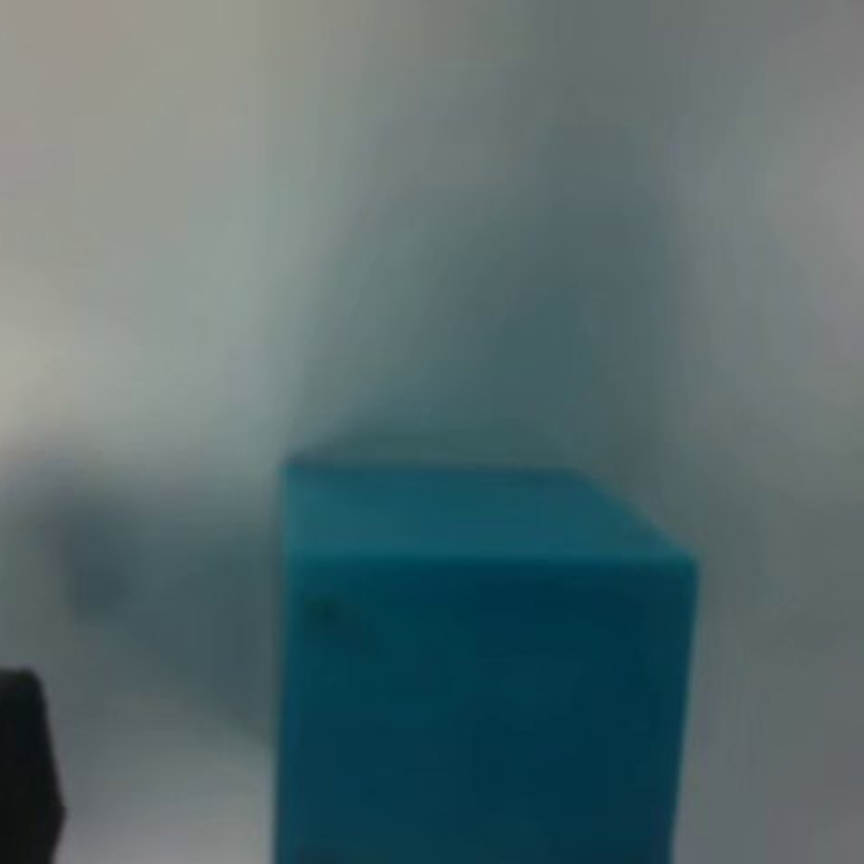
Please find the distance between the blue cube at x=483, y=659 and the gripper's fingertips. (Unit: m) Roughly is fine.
0.02
